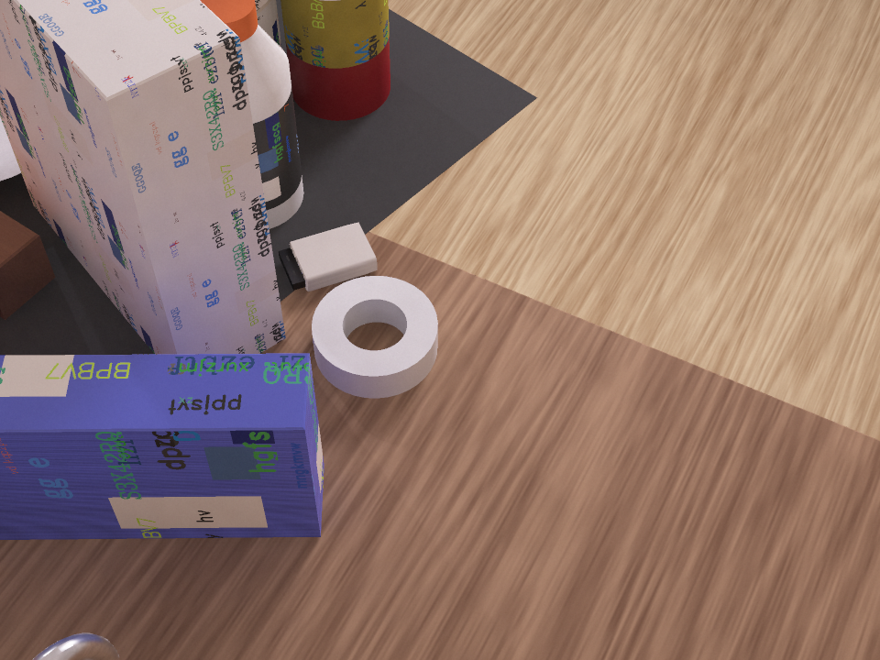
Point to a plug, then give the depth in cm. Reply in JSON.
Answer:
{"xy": [328, 258], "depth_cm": 63.8}

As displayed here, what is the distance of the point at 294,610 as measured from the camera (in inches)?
20.90

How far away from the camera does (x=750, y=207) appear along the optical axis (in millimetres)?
1636

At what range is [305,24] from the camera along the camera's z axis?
0.663 metres

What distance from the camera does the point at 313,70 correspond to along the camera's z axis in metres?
0.688

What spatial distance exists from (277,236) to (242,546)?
0.611 ft

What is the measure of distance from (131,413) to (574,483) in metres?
0.209

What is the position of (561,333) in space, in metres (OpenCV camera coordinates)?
(0.062, 0.002, 0.623)

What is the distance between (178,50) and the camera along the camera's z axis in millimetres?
458

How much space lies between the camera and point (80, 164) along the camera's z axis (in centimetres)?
52.9

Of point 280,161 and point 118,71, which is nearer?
point 118,71

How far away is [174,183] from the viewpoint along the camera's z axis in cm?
49.3

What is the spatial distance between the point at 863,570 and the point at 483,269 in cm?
104.7

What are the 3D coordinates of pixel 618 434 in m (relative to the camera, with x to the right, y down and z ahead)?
(0.086, 0.051, 0.587)

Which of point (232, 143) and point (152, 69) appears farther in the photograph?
point (232, 143)

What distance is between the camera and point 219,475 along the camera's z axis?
506 mm

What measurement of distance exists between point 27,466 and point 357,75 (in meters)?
0.304

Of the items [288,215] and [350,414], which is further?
[288,215]
